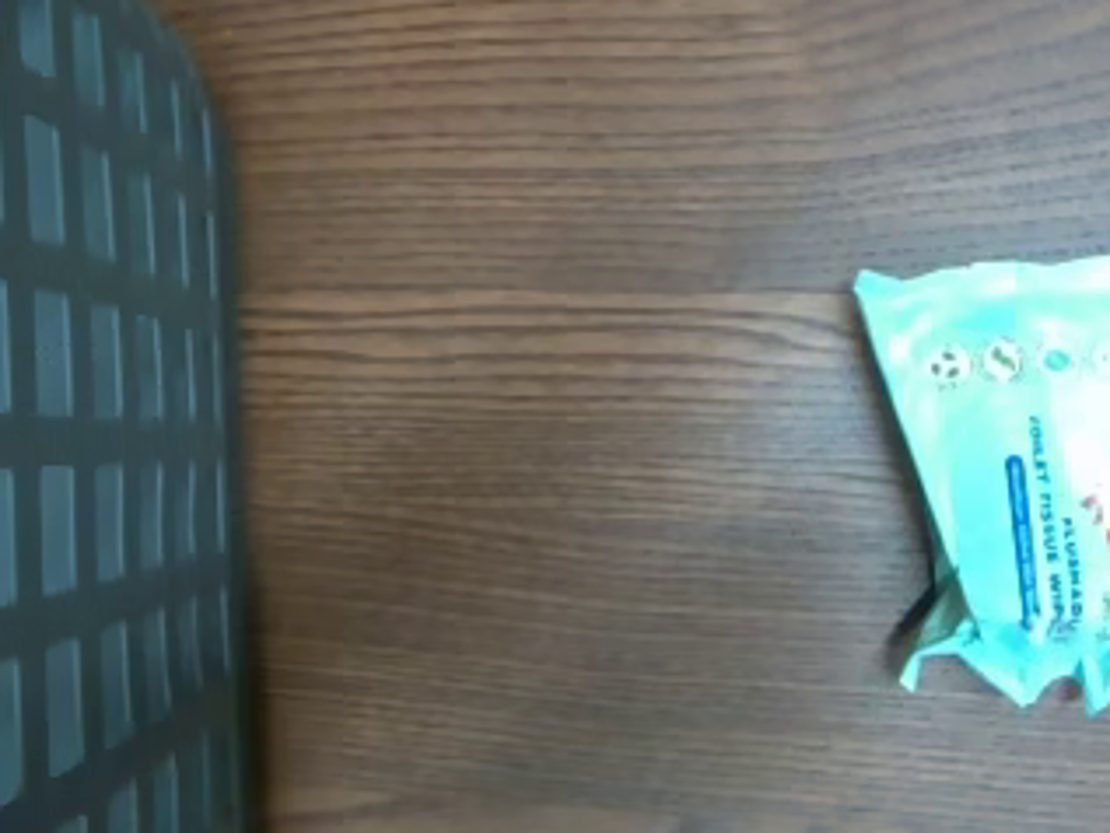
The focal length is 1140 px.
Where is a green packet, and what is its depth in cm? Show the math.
Position in the image: (1006, 341)
Endpoints: (1007, 265), (1036, 695)
Size in pixels = √((1036 − 1007)² + (695 − 265)²) = 431 px
Physical size ≈ 12.4 cm
Depth = focal length × physical size / size in pixels = 1140 × 12.4 / 431 = 32.8 cm
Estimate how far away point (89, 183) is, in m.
0.264
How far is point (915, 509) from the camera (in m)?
0.345
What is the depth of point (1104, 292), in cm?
33.2
